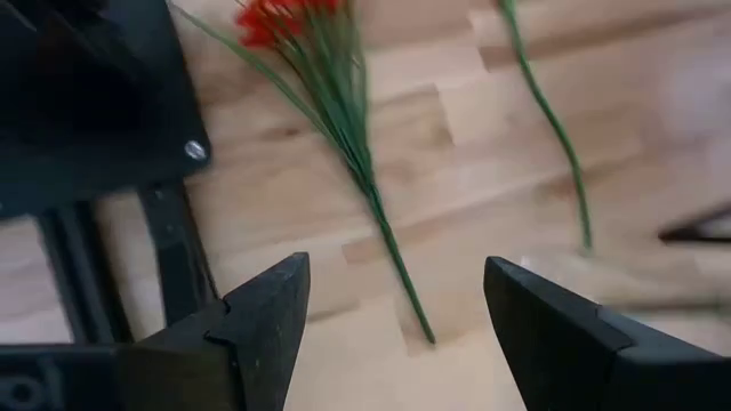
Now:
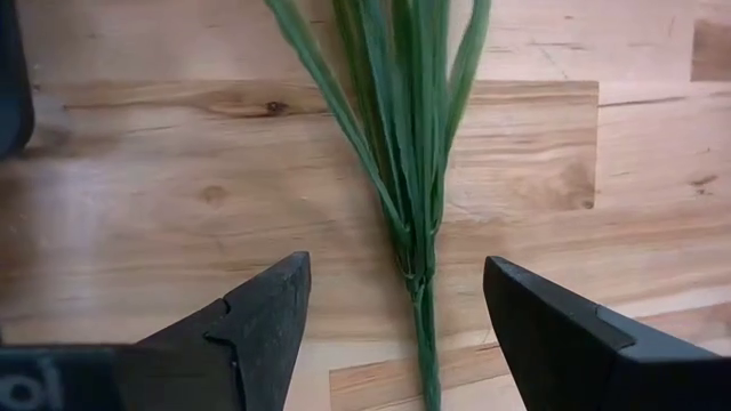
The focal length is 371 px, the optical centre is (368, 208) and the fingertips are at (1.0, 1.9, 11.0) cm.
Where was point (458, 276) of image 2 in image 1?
[391, 188]
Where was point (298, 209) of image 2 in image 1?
[311, 171]
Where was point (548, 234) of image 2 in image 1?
[432, 161]
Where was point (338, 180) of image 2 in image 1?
[324, 156]
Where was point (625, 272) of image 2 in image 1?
[484, 172]
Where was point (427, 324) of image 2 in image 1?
[383, 216]
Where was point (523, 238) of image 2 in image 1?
[419, 164]
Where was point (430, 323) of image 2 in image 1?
[383, 215]
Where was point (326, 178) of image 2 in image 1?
[319, 156]
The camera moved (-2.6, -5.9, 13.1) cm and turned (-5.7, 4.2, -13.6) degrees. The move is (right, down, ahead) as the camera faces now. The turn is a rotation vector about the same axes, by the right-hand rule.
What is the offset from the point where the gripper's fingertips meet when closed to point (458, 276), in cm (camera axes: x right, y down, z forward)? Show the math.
Match in image 1: (391, 188)
Lens distortion: small
Without the rotation = (391, 188) rotated by (5.7, -4.2, 13.6) degrees = (373, 154)
Parallax in y = 154 − 276 = -122 px
Pixels from centre = 154 − 208 = -54 px
Depth = (focal length × move down − pixels from centre × move ahead) ÷ parallax = (371 × (-5.9) − (-54) × 13.1) ÷ (-122) = (-2188.9 − (-707.4)) ÷ (-122) = -1481.5 ÷ (-122) = 12.1 cm
Right of the camera = (x − centre x) × depth ÷ focal length = (458 − 368) × 12.1 ÷ 371 = 2.9 cm
Down from the camera = (y − centre y) × depth ÷ focal length = (276 − 208) × 12.1 ÷ 371 = 2.2 cm
Offset = (right, down, depth) − fingertips = (2.9, 2.2, 12.1) − (1.0, 1.9, 11.0) = (1.9, 0.3, 1.1) cm
Between the fingers? maybe
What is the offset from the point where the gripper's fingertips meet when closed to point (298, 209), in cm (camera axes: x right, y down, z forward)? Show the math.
Match in image 1: (311, 171)
Lens distortion: small
Without the rotation = (311, 171) rotated by (5.7, -4.2, 13.6) degrees = (297, 117)
Parallax in y = 117 − 209 = -92 px
Pixels from centre = 117 − 208 = -91 px
Depth = (focal length × move down − pixels from centre × move ahead) ÷ parallax = (371 × (-5.9) − (-91) × 13.1) ÷ (-92) = (-2188.9 − (-1192.1)) ÷ (-92) = -996.8 ÷ (-92) = 10.8 cm
Right of the camera = (x − centre x) × depth ÷ focal length = (298 − 368) × 10.8 ÷ 371 = -2.0 cm
Down from the camera = (y − centre y) × depth ÷ focal length = (209 − 208) × 10.8 ÷ 371 = 0.0 cm
Offset = (right, down, depth) − fingertips = (-2.0, 0.0, 10.8) − (1.0, 1.9, 11.0) = (-3.0, -1.9, -0.2) cm
Between the fingers? maybe
